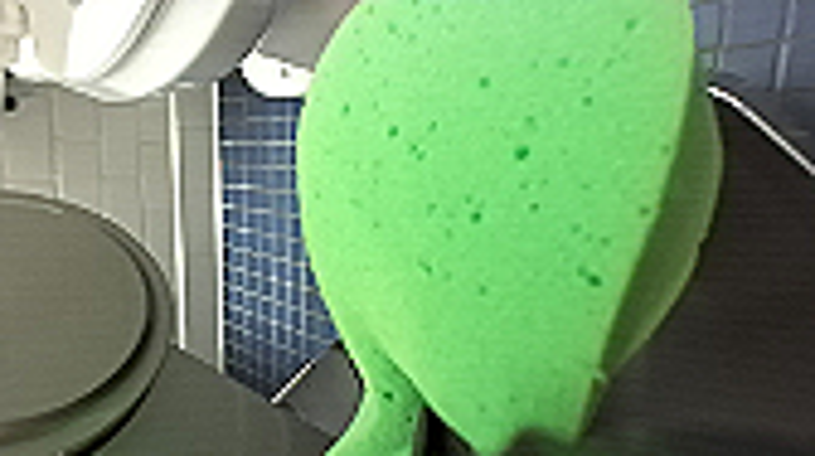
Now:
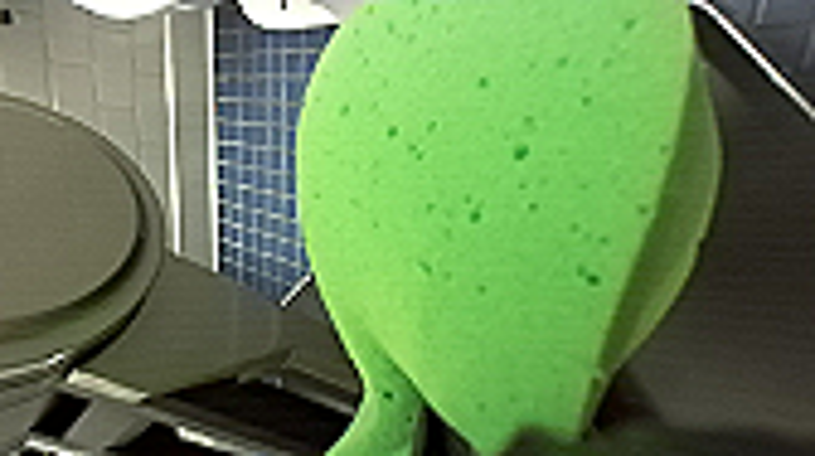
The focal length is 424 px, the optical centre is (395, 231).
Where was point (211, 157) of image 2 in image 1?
[216, 221]
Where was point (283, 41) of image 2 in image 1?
[287, 109]
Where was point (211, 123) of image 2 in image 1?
[216, 188]
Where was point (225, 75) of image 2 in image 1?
[230, 139]
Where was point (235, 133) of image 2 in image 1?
[239, 198]
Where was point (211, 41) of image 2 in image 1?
[216, 108]
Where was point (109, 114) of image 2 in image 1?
[113, 186]
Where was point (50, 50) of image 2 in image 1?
[57, 129]
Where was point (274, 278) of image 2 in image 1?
[280, 346]
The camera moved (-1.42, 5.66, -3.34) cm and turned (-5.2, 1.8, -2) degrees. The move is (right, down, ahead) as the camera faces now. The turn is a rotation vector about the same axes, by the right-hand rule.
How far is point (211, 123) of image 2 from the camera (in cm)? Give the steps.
Same point in image 1: (216, 188)
Lens distortion: small
Without the rotation = (216, 188) rotated by (5.2, -1.8, 2) degrees = (200, 141)
Shift in y = 141 - 123 = 18 px
Pixels from centre = 141 - 231 = -90 px
Depth = (focal length × move down - pixels from centre × move ahead) / shift = (424 × 5.66 - (-90) × (-3.34)) / 18 = (2399.84 - 300.6) / 18 = 2099.24 / 18 = 116.6 cm
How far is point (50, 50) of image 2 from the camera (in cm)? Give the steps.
Same point in image 1: (57, 129)
Lens distortion: small
Without the rotation = (57, 129) rotated by (5.2, -1.8, 2) degrees = (29, 71)
Shift in x = 29 - 50 = -21 px
Pixels from centre = 29 - 395 = -366 px
Depth = (focal length × move right - pixels from centre × move ahead) / shift = (424 × (-1.42) - (-366) × (-3.34)) / (-21) = (-602.08 - 1222.44) / (-21) = -1824.52 / (-21) = 86.9 cm
